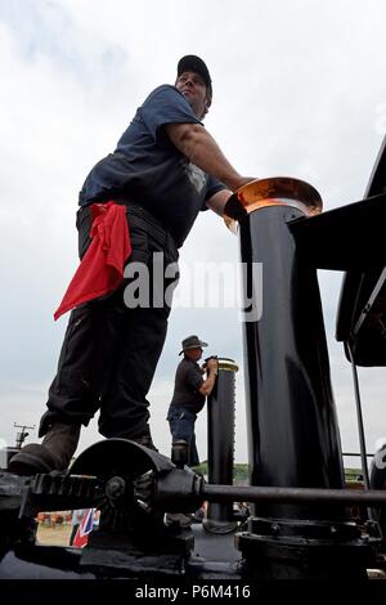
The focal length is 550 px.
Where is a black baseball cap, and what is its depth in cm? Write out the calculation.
Location: (196, 68)
Opposite edges: (183, 57), (211, 84)
Span in the image = sqrt((211 - 183)**2 + (84 - 57)**2) = 39 px
Real span ~ 21.3 cm
Depth = focal length * real span / span in the image = 550 * 21.3 / 39 = 300.4 cm
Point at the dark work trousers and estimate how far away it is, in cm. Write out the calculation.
Location: (116, 339)
Opposite edges: (85, 424), (152, 218)
Span in the image = sqrt((152 - 85)**2 + (424 - 218)**2) = 217 px
Real span ~ 92.8 cm
Depth = focal length * real span / span in the image = 550 * 92.8 / 217 = 235.2 cm
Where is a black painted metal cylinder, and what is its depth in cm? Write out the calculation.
Location: (287, 364)
Opposite edges: (269, 202), (303, 516)
Span in the image = sqrt((303 - 269)**2 + (516 - 202)**2) = 316 px
Real span ~ 96.8 cm
Depth = focal length * real span / span in the image = 550 * 96.8 / 316 = 168.5 cm
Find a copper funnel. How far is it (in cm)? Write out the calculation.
Location: (272, 198)
Opposite edges: (225, 205), (317, 192)
Span in the image = sqrt((317 - 225)**2 + (205 - 192)**2) = 93 px
Real span ~ 31.6 cm
Depth = focal length * real span / span in the image = 550 * 31.6 / 93 = 186.9 cm
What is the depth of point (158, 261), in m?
2.525
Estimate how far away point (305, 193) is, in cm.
190.8
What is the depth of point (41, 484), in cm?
157.9
